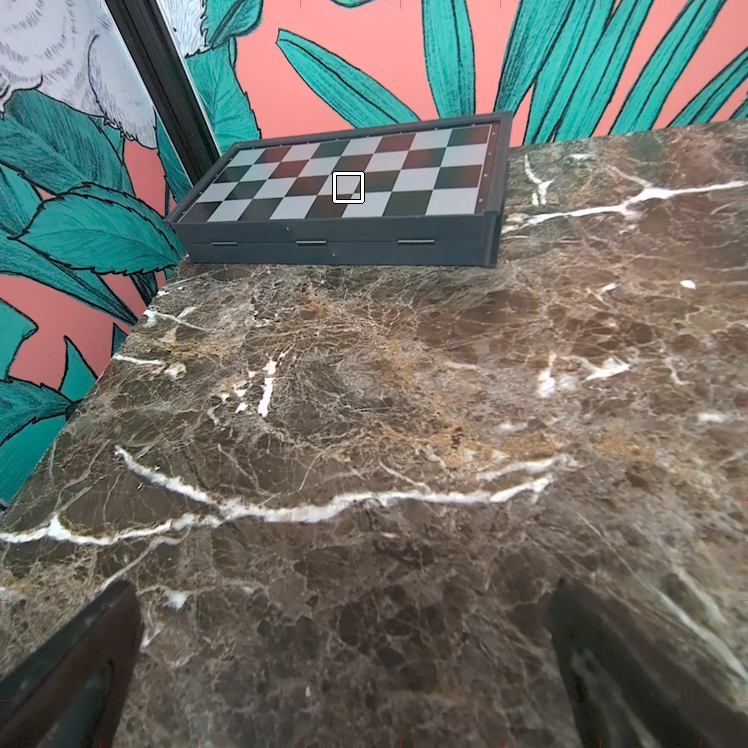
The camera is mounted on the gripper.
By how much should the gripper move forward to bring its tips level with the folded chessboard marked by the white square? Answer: roughly 257 millimetres
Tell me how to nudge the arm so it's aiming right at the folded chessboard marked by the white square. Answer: right by 6 millimetres, then up by 57 millimetres
